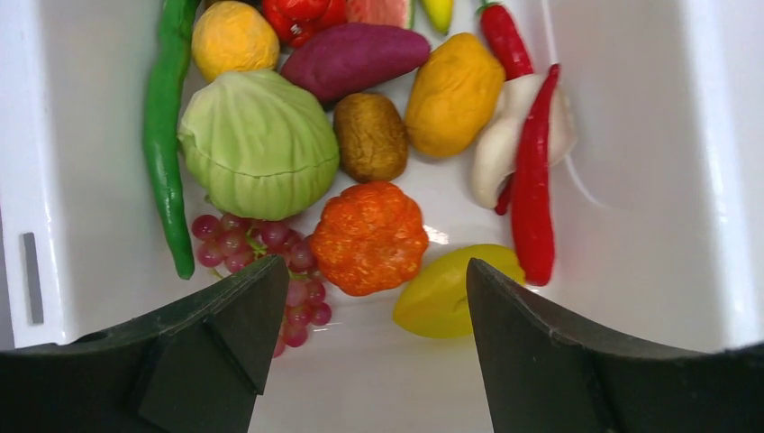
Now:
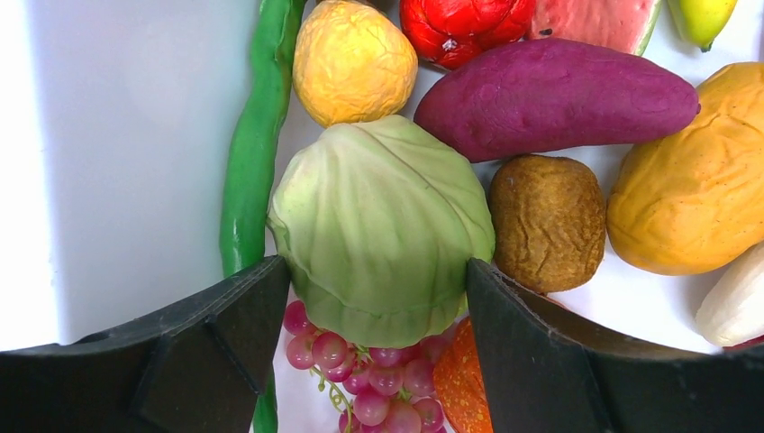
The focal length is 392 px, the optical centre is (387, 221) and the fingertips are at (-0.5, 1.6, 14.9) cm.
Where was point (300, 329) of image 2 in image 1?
[207, 234]
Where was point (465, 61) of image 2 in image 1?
[307, 40]
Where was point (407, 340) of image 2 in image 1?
[280, 204]
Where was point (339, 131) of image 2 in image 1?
[226, 74]
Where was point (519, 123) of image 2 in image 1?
[340, 66]
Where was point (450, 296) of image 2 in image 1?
[304, 166]
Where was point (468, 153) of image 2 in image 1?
[314, 91]
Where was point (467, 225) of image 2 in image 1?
[314, 128]
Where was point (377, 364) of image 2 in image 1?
[269, 248]
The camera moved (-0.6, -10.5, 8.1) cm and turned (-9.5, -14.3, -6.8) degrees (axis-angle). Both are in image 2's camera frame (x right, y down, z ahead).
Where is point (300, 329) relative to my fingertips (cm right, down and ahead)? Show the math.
Match in image 1: (207, 234)
Lens distortion: small
With the camera's turn undone = (207, 234) rotated by (9.5, 14.3, 6.8) degrees = (317, 155)
Disparity in y = 155 - 329 = -174 px
Pixels from centre = 155 - 221 = -66 px
Depth = (focal length * move down - pixels from centre * move ahead) / disparity = (392 * (-10.5) - (-66) * 8.1) / (-174) = (-4116 - (-534.6)) / (-174) = -3581.4 / (-174) = 20.6 cm
Right of the camera = (x - centre x) * depth / focal length = (300 - 387) * 20.6 / 392 = -4.6 cm
Down from the camera = (y - centre y) * depth / focal length = (329 - 221) * 20.6 / 392 = 5.7 cm
From the fingertips = (right, down, depth) - fingertips = (-4.6, 5.7, 20.6) - (-0.5, 1.6, 14.9) = (-4.1, 4.1, 5.7) cm
Between the fingers? no
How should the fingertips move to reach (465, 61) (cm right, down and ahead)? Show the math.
Match in image 1: (307, 40)
Lens distortion: small
With the camera's turn undone = (307, 40) rotated by (9.5, 14.3, 6.8) degrees = (431, -46)
Disparity in y = -46 - 61 = -107 px
Pixels from centre = -46 - 221 = -267 px
Depth = (focal length * move down - pixels from centre * move ahead) / disparity = (392 * (-10.5) - (-267) * 8.1) / (-107) = (-4116 - (-2162.7)) / (-107) = -1953.3 / (-107) = 18.3 cm
Right of the camera = (x - centre x) * depth / focal length = (465 - 387) * 18.3 / 392 = 3.6 cm
Down from the camera = (y - centre y) * depth / focal length = (61 - 221) * 18.3 / 392 = -7.5 cm
From the fingertips = (right, down, depth) - fingertips = (3.6, -7.5, 18.3) - (-0.5, 1.6, 14.9) = (4.1, -9.1, 3.4) cm
Between the fingers? no
